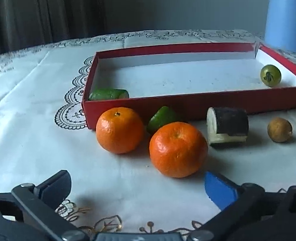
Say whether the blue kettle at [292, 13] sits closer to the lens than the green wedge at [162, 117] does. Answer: no
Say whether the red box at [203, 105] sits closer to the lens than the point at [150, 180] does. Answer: no
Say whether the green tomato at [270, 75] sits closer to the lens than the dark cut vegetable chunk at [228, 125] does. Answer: no
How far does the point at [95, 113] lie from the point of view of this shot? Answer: The distance from the camera to the point at [95, 113] is 21.1 centimetres.
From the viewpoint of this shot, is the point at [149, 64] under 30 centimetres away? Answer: no
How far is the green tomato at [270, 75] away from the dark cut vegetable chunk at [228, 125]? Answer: The straight-line distance between the green tomato at [270, 75] and the dark cut vegetable chunk at [228, 125] is 16.2 centimetres.
